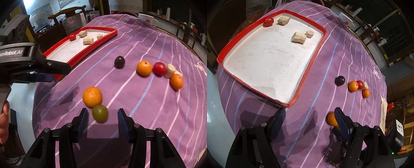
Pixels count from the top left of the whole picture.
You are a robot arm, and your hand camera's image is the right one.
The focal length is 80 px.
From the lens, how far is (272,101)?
13.2cm

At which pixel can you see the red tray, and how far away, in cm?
[310, 62], 18.2 cm

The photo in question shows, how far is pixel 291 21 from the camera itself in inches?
8.54

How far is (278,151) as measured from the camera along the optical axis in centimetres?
10.6

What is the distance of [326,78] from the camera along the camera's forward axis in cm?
19.7

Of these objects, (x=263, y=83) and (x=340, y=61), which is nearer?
(x=263, y=83)

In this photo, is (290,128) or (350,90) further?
(350,90)

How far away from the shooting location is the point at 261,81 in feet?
0.429

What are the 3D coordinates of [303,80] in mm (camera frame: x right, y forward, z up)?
(-14, 154, 12)

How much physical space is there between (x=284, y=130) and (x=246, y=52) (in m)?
0.192

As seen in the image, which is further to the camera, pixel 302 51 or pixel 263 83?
pixel 302 51

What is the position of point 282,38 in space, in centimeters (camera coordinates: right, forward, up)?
(-7.6, 17.8, 13.2)

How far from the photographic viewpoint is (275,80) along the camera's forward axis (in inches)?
5.64

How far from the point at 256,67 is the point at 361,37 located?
1.645 metres

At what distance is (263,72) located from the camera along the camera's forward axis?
5.39 inches

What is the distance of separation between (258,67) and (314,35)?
0.213 meters

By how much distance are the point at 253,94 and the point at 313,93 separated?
12.3 centimetres

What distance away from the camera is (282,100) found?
14.0 centimetres
